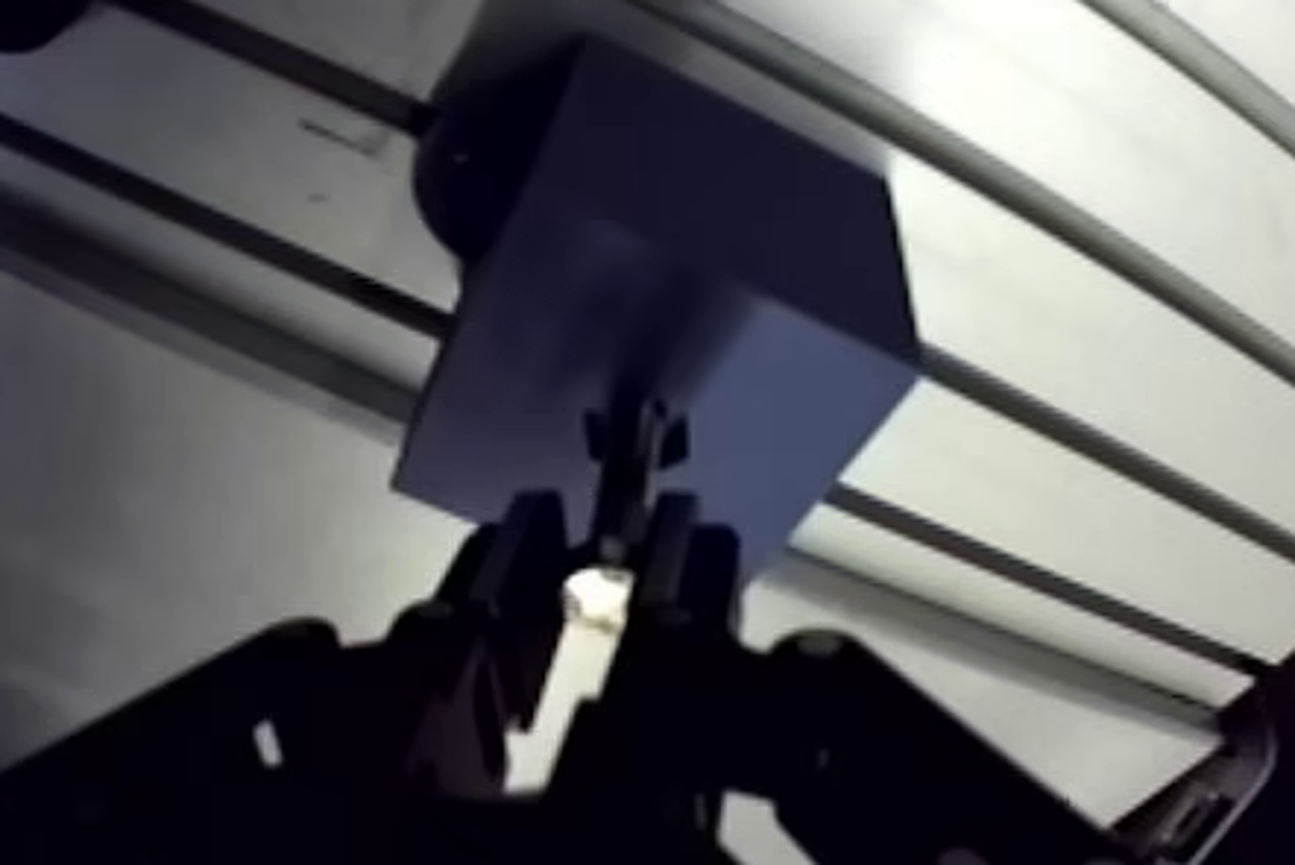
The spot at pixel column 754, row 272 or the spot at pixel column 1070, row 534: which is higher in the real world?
the spot at pixel column 754, row 272

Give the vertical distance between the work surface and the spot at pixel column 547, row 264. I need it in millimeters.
71 millimeters

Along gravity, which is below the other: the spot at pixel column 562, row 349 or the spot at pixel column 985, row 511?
the spot at pixel column 985, row 511

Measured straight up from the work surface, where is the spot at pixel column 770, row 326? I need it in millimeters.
70 millimeters

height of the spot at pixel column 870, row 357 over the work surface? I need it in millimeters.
70 millimeters

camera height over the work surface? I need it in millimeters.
223 millimeters

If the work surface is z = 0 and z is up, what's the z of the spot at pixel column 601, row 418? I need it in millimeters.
72 millimeters

